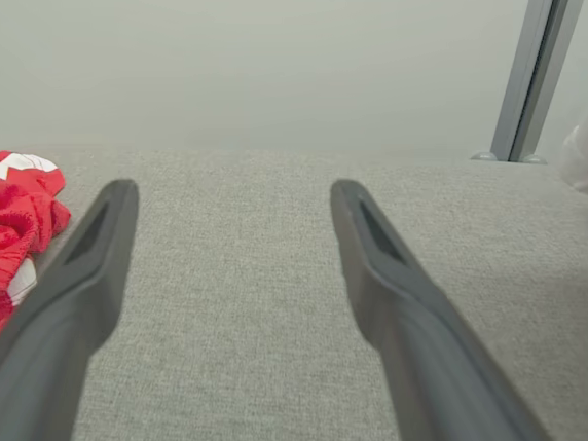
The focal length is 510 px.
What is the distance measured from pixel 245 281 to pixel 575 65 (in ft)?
1.982

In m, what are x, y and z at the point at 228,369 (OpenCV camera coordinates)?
(-0.031, 0.070, 0.246)

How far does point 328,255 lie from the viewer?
32.0 cm

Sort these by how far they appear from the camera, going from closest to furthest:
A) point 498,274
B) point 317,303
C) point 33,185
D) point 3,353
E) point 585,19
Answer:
point 3,353, point 317,303, point 498,274, point 33,185, point 585,19

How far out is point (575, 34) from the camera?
2.144ft

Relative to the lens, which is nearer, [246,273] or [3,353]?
[3,353]

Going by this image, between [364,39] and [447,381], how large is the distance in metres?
0.658

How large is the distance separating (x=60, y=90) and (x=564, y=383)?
73.2 cm

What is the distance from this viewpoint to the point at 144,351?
0.826 ft

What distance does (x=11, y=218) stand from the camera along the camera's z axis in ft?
0.911

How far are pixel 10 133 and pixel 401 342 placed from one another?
33.93 inches

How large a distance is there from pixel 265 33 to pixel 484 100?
317 mm

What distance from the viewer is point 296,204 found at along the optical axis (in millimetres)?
372

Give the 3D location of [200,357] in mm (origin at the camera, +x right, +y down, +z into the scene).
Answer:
(-45, 66, 251)

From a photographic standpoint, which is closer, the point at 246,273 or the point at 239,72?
the point at 246,273

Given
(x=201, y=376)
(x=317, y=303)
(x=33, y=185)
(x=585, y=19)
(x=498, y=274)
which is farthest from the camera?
(x=585, y=19)

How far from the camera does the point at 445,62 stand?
0.679 m

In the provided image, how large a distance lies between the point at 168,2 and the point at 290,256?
49.0 cm

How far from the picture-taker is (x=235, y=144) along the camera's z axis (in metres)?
0.762

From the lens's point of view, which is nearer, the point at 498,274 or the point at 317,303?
the point at 317,303

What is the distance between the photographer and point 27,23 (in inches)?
26.39

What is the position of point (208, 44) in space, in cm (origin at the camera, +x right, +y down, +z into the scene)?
(-12.0, -24.7, 67.9)

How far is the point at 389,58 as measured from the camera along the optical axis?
2.227ft
